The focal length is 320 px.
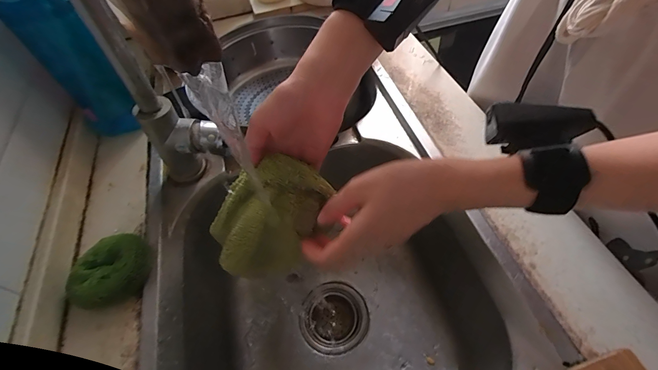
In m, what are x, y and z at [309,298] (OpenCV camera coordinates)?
(-0.031, 0.183, 0.524)

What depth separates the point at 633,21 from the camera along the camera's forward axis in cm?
27.6

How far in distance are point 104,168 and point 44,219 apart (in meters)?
0.118

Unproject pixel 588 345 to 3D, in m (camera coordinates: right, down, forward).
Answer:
(0.243, 0.151, 0.303)

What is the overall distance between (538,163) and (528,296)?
17.8cm

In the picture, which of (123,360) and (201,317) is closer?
(123,360)

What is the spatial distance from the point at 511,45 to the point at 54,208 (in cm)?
60.4

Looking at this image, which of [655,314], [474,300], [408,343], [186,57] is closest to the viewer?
[186,57]

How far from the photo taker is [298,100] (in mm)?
289

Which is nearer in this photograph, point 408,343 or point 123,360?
point 123,360

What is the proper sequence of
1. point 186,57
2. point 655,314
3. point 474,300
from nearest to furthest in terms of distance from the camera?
point 186,57 < point 655,314 < point 474,300

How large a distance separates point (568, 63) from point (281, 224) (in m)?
0.353

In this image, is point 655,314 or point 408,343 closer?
point 655,314

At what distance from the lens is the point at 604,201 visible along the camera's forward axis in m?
0.218

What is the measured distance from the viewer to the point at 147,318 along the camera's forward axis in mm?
333

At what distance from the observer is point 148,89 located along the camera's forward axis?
354 millimetres

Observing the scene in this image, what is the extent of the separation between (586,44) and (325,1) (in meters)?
0.493

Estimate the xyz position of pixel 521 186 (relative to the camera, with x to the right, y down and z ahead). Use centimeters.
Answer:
(13.2, 0.1, 22.2)

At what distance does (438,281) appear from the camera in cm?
47.5

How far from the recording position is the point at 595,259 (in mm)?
350

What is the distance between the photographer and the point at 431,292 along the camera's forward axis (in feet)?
1.551

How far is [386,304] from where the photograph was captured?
517mm

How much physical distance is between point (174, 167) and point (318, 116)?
240 mm
